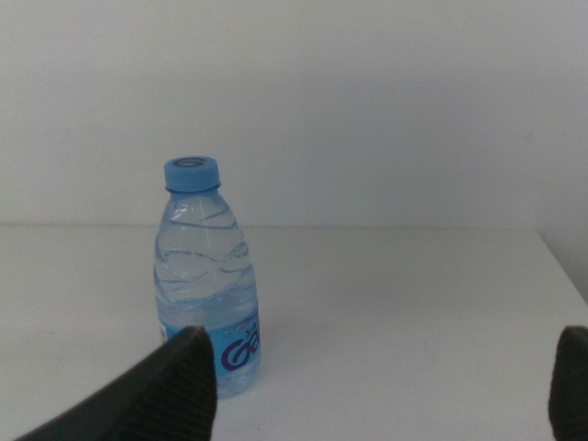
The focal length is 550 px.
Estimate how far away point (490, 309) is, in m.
0.49
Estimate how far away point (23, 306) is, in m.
0.49
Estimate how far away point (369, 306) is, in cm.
49.5
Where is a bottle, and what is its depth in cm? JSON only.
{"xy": [203, 271], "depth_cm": 34.4}
